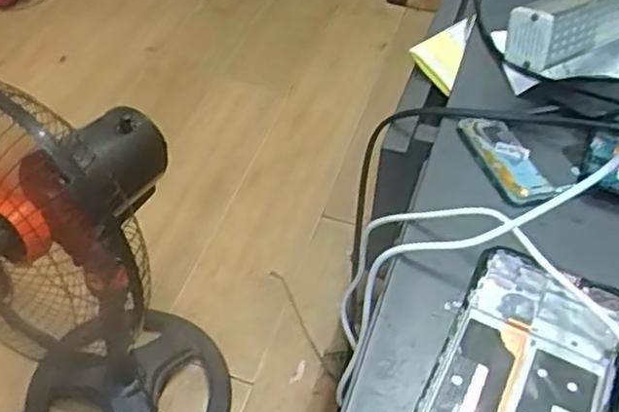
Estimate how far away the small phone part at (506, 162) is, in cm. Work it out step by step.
Edge pixels: (475, 119), (536, 203)
Actual span ≈ 6.2 cm
Span in the image = sqrt((536 - 475)^2 + (203 - 119)^2) = 104 px
Focal length ≈ 710 px
Depth = focal length * actual span / span in the image = 710 * 6.2 / 104 = 42.3 cm
